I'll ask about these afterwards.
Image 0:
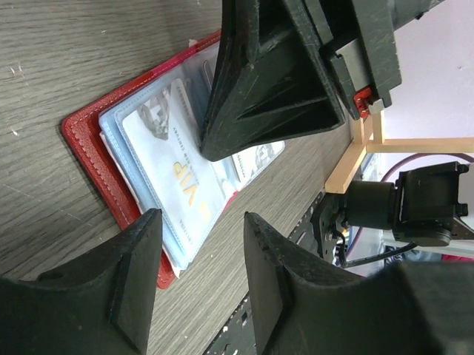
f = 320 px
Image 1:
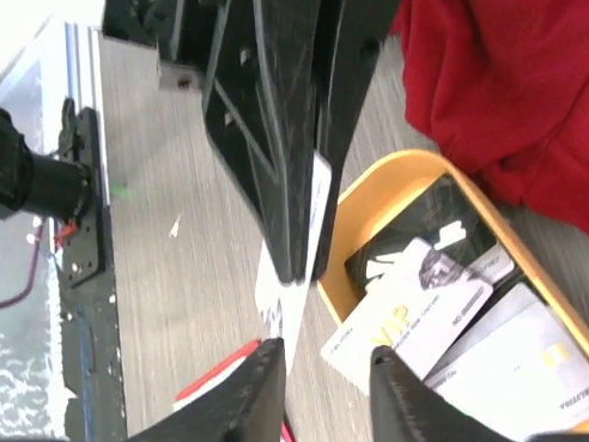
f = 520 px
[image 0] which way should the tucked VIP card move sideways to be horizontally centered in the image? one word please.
Right
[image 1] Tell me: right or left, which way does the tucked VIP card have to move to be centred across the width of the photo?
Left
